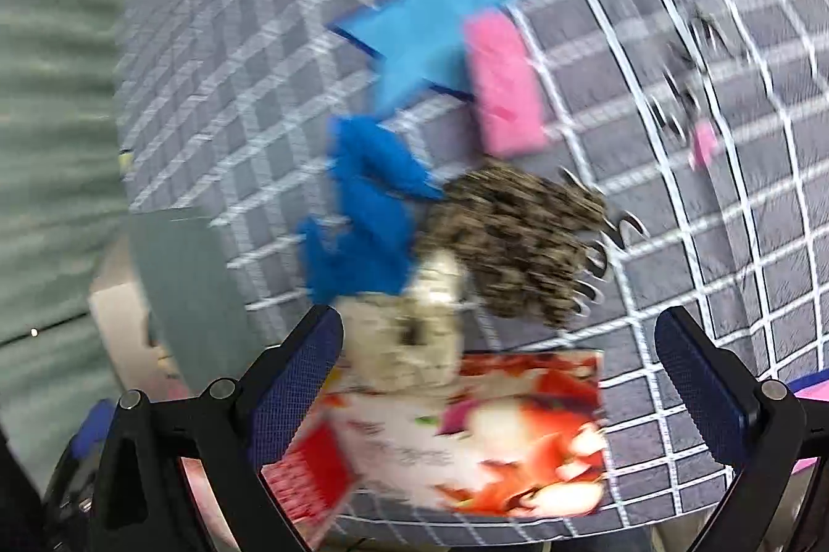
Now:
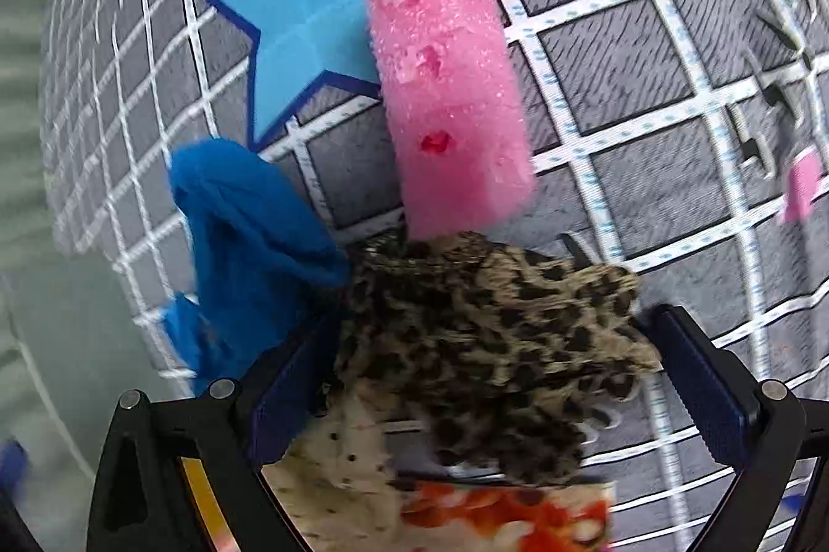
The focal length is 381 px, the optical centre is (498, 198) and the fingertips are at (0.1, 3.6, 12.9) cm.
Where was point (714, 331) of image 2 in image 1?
[655, 233]
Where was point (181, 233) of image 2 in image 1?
[302, 184]
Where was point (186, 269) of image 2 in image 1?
[304, 210]
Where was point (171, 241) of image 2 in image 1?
[291, 191]
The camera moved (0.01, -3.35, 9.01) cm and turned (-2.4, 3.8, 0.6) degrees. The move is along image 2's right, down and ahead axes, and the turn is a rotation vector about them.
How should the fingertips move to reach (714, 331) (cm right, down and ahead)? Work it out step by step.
In image 1: (655, 233)
Lens distortion: too large to triangulate
Depth ≈ 10.3 cm
Right of the camera ≈ 7.0 cm
Down from the camera ≈ 4.3 cm
From the fingertips = (right, down, depth) - fingertips = (7.0, 4.3, 10.3) - (0.1, 3.6, 12.9) = (6.9, 0.7, -2.6) cm
Between the fingers? no
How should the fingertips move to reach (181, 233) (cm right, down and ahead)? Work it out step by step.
In image 1: (302, 184)
Lens distortion: too large to triangulate
Depth ≈ 13.6 cm
Right of the camera ≈ -15.3 cm
Down from the camera ≈ 1.7 cm
From the fingertips = (right, down, depth) - fingertips = (-15.3, 1.7, 13.6) - (0.1, 3.6, 12.9) = (-15.4, -1.9, 0.7) cm
Between the fingers? no
